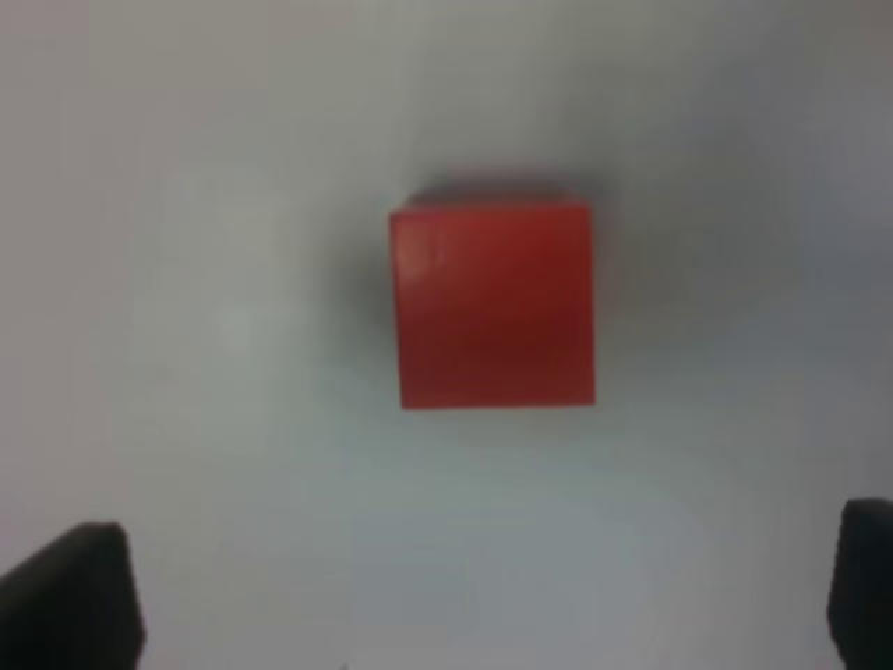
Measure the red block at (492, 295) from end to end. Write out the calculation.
True span ~ 4.2 cm
Opposite edges: (490, 204), (496, 405)
Span in pixels = sqrt((496 - 490)**2 + (405 - 204)**2) = 201 px
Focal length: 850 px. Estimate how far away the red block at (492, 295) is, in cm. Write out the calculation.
Distance = focal length * true span / span in pixels = 850 * 4.2 / 201 = 17.8 cm
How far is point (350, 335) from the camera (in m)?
0.223
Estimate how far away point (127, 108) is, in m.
0.217
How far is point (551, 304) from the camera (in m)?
0.177
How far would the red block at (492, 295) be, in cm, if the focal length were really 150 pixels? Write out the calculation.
Distance = focal length * true span / span in pixels = 150 * 4.2 / 201 = 3.1 cm
